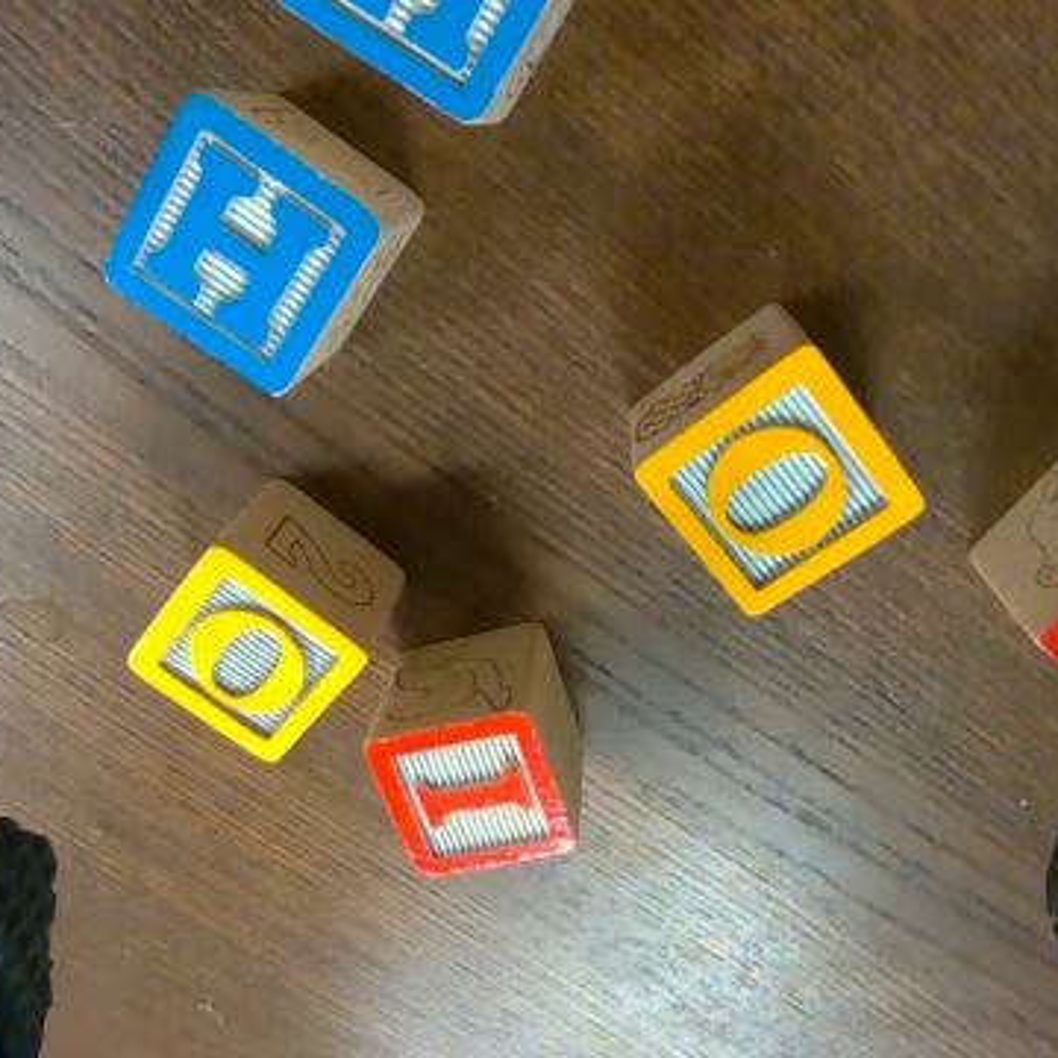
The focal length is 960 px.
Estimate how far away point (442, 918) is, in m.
0.212
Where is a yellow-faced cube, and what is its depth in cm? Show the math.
Pixel: (771, 474)
Endpoints: (680, 532), (854, 401)
Size in pixels = √((854 − 680)² + (532 − 401)²) = 218 px
True size ≈ 2.9 cm
Depth = focal length × true size / size in pixels = 960 × 2.9 / 218 = 12.8 cm
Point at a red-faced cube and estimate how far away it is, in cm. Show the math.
Pixel: (477, 745)
Endpoints: (450, 641), (500, 865)
Size in pixels = √((500 − 450)² + (865 − 641)²) = 230 px
True size ≈ 4.0 cm
Depth = focal length × true size / size in pixels = 960 × 4.0 / 230 = 16.7 cm
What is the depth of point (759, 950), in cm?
20.7
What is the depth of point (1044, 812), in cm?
18.5
